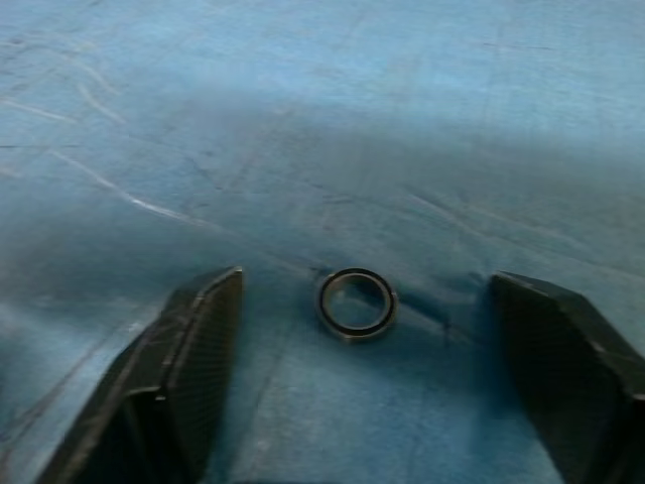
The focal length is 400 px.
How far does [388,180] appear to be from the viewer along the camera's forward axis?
130mm

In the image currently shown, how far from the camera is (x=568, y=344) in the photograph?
0.070 meters

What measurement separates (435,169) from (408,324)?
0.194 feet

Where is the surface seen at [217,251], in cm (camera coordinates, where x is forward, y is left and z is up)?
(11.4, 2.8, -0.2)

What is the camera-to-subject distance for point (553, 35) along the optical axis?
0.193m

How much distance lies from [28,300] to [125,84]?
0.353 feet

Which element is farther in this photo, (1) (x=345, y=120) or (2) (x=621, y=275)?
(1) (x=345, y=120)

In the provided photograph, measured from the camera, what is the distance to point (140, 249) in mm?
115

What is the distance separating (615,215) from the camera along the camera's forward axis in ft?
0.393

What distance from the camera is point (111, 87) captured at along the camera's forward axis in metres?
0.170

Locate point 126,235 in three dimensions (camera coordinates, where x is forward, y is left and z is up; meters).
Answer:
(0.118, 0.057, 0.003)

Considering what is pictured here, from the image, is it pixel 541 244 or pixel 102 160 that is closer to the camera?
pixel 541 244

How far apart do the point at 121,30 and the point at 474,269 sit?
0.210m

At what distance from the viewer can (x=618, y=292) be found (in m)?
0.103

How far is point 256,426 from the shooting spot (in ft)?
0.278

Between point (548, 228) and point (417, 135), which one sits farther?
point (417, 135)

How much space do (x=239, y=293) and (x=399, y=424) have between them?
4.8 centimetres

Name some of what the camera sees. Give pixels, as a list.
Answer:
- small metal ring [355, 303]
